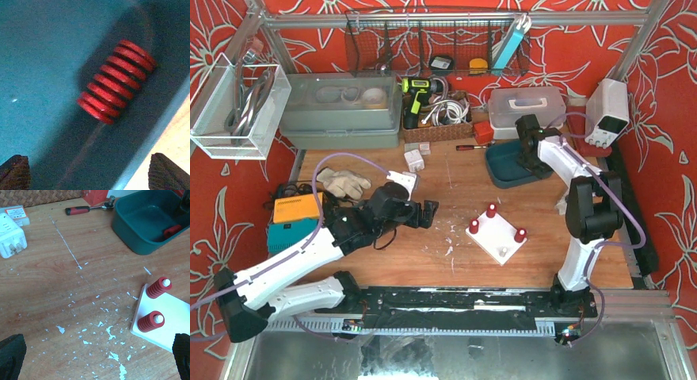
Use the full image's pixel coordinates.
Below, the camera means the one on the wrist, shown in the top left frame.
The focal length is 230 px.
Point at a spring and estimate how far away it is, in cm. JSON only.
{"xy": [116, 81], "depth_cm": 14.7}
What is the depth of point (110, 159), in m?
0.131
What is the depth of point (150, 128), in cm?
11.0
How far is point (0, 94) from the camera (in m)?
0.172
